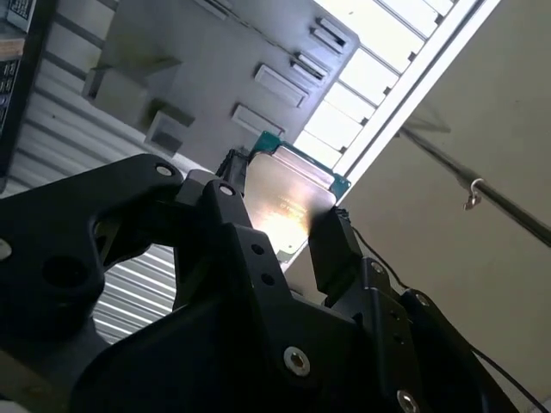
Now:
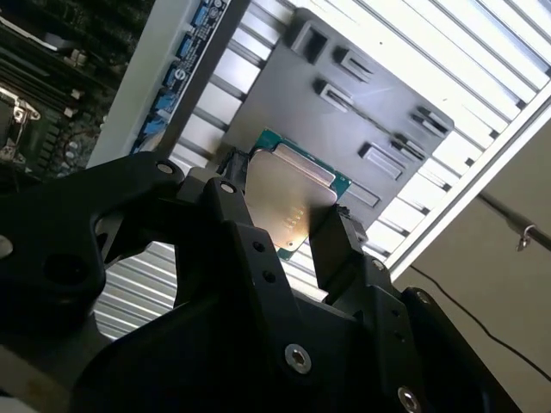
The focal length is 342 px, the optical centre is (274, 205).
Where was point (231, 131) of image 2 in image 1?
[107, 47]
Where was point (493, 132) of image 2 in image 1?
[411, 54]
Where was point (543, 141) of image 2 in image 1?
[531, 116]
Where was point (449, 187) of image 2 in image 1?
[366, 120]
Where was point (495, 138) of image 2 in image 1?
[412, 60]
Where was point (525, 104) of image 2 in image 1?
[442, 18]
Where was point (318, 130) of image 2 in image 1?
[204, 46]
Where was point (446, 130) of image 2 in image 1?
[344, 42]
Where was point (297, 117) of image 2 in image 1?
[179, 30]
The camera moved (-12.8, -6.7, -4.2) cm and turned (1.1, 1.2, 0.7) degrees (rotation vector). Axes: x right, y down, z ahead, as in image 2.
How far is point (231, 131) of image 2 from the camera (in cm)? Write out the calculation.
Same point in image 1: (107, 47)
Lens distortion: small
With the camera's turn undone = (107, 47) rotated by (-1.1, -1.2, -0.7) degrees = (98, 55)
Shift in x = 98 - 231 = -133 px
Pixels from centre = 98 - 274 = -176 px
Depth = (focal length * move right - pixels from centre * move ahead) / shift = (342 * (-12.8) - (-176) * (-4.2)) / (-133) = (-4377.6 - 739.2) / (-133) = -5116.8 / (-133) = 38.5 cm
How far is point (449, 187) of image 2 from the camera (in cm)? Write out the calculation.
Same point in image 1: (366, 120)
Lens distortion: small
With the camera's turn undone = (366, 120) rotated by (-1.1, -1.2, -0.7) degrees = (357, 126)
Shift in x = 357 - 449 = -92 px
Pixels from centre = 357 - 274 = 83 px
Depth = (focal length * move right - pixels from centre * move ahead) / shift = (342 * (-12.8) - 83 * (-4.2)) / (-92) = (-4377.6 - (-348.6)) / (-92) = -4029 / (-92) = 43.8 cm
